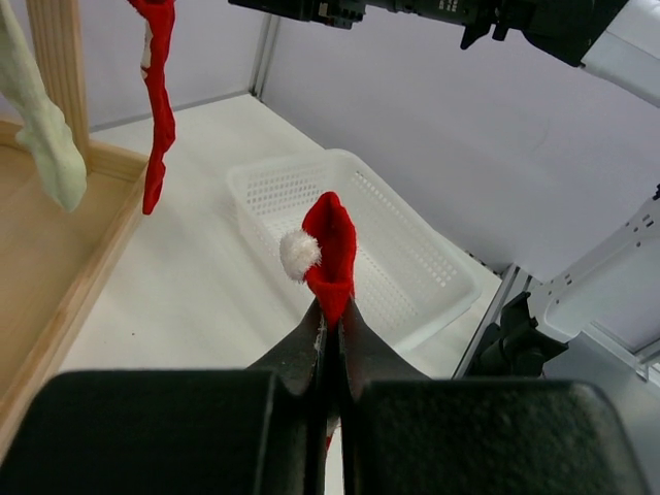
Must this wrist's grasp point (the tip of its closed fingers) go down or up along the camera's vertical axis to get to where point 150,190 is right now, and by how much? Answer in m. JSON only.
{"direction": "up", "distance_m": 0.076}

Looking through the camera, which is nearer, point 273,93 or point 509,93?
point 509,93

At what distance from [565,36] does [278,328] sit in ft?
1.45

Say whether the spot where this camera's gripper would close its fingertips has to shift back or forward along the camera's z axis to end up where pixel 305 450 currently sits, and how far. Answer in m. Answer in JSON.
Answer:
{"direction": "back", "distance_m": 0.092}

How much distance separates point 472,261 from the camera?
0.81 m

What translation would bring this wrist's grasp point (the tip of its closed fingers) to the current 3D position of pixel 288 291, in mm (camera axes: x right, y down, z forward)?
(-67, 43, 440)

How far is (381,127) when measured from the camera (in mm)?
875

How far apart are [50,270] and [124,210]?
0.11m

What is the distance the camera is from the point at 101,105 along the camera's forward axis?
2.292 feet

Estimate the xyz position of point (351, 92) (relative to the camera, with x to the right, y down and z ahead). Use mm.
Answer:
(34, -341, 877)

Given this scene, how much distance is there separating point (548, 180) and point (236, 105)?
0.66 metres

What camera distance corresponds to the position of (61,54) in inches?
18.53

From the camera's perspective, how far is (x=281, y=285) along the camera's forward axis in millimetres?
594

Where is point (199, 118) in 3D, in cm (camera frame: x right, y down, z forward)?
(-27.5, -26.4, 81.3)

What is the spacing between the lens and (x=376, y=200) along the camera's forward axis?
69.7 centimetres

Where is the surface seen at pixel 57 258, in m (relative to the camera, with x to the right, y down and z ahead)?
(-0.346, 0.012, 0.496)

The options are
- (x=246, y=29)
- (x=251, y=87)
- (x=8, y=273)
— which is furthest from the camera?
(x=251, y=87)

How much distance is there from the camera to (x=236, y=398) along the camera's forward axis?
3.3 cm

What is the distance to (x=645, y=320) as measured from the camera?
743 mm

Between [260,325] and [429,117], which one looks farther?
[429,117]

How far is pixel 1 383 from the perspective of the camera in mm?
390

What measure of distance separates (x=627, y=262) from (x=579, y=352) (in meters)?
0.39

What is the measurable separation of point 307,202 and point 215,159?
192 millimetres

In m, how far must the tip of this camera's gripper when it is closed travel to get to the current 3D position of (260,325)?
0.41

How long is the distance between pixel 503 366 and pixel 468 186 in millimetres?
400

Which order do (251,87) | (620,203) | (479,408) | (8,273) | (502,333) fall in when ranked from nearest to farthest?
(479,408)
(8,273)
(502,333)
(620,203)
(251,87)
